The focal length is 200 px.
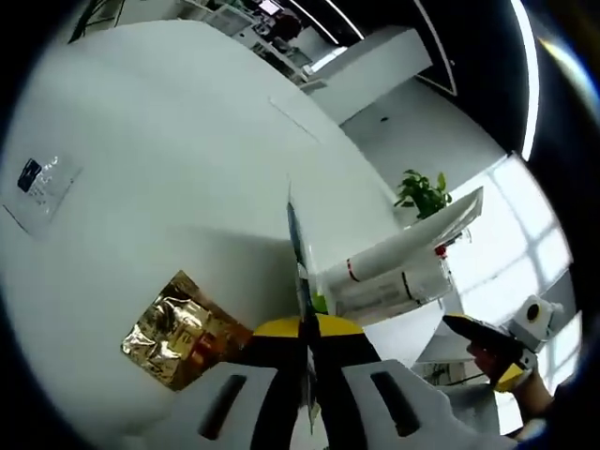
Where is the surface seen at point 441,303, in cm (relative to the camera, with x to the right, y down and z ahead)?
(105.3, 60.1, 118.2)

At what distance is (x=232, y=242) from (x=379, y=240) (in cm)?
40.4

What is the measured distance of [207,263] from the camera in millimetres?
124

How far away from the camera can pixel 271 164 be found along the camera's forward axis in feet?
0.84

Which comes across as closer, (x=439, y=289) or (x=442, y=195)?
(x=439, y=289)

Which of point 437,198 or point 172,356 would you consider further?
point 437,198

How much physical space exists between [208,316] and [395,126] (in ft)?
11.84

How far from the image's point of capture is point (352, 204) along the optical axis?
0.44 meters

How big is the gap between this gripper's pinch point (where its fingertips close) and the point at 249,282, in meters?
0.04

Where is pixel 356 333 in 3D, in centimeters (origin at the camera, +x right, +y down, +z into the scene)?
(2.4, 4.9, 7.8)

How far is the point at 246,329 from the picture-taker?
11.8 centimetres

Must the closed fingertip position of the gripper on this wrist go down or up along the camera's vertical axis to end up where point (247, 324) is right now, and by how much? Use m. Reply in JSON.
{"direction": "down", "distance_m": 0.019}

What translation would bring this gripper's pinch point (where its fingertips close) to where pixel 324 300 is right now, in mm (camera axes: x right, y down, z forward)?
(23, 25, 65)

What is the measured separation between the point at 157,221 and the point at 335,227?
249mm

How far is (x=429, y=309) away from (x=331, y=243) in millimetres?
730

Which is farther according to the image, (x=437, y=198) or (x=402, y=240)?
(x=437, y=198)

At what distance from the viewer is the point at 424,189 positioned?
88.9 cm

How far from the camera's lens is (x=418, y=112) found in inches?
101.56

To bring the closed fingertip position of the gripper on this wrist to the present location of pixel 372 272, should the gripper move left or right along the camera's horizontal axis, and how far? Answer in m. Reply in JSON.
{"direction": "right", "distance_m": 0.072}

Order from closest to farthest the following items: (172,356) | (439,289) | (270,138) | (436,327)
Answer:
(172,356)
(439,289)
(270,138)
(436,327)

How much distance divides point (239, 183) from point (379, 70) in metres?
3.16

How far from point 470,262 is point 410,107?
8.895 ft

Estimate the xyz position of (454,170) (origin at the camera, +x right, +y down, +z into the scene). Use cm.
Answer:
(203.8, -75.1, 206.7)

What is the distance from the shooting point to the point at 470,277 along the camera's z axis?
1.67m

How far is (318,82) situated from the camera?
1467mm

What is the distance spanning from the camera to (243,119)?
260 mm

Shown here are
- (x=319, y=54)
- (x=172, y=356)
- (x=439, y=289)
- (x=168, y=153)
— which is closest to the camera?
(x=172, y=356)
